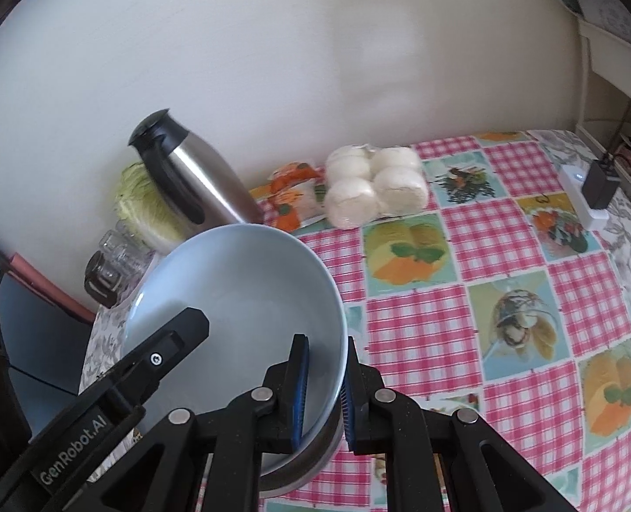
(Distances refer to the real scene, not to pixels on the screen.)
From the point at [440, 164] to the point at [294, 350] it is 43.2 cm.
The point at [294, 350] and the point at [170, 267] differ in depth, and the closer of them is the point at [294, 350].
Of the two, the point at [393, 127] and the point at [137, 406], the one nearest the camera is the point at [137, 406].
